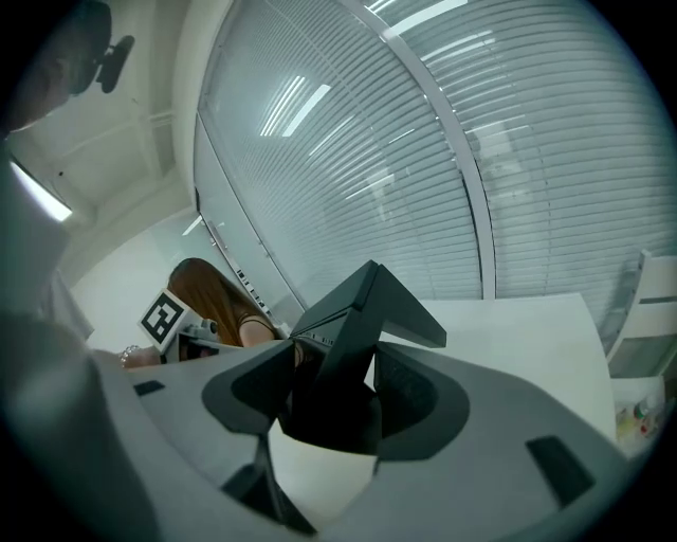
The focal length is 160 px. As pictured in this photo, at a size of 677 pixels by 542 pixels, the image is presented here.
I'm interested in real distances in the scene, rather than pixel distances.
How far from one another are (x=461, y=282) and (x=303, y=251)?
66.9cm

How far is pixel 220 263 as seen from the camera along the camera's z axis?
91.15 inches

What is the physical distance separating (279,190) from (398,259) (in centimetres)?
56.9

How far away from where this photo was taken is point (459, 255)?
36.5 cm

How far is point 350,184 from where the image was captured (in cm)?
44.7

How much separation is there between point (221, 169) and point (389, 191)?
3.797ft

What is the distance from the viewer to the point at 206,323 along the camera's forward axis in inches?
7.77

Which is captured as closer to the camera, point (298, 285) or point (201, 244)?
point (298, 285)

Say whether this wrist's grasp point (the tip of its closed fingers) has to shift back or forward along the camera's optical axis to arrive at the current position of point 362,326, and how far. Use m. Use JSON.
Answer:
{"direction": "back", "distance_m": 0.024}

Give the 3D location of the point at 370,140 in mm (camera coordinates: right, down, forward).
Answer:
(81, -327, 342)

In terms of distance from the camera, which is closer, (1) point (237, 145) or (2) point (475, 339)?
(2) point (475, 339)

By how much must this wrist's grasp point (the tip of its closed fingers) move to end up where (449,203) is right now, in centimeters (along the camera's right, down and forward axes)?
(26.8, -20.6, 21.5)

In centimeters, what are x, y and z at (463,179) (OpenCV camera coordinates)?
(27.5, -19.5, 27.3)

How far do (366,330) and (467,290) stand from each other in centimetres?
47.2

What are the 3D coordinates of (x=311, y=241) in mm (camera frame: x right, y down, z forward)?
(-124, -117, 703)

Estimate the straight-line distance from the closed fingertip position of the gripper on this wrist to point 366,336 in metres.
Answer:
0.036

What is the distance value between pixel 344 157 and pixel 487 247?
0.438 metres

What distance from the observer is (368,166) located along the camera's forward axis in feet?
1.269

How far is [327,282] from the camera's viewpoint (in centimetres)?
79.1

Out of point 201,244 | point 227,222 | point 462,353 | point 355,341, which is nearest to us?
point 355,341

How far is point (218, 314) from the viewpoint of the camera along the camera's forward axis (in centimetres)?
44.2

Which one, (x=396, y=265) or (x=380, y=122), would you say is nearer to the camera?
(x=380, y=122)

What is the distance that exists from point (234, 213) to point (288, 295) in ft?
2.484

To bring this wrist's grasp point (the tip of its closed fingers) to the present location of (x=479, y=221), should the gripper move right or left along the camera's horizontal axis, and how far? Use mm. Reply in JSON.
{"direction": "right", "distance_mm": 308}

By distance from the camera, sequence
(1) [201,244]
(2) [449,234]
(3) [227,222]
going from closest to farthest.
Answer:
(2) [449,234] → (3) [227,222] → (1) [201,244]

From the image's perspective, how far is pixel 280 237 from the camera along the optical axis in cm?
83.6

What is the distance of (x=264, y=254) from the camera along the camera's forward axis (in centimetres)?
104.9
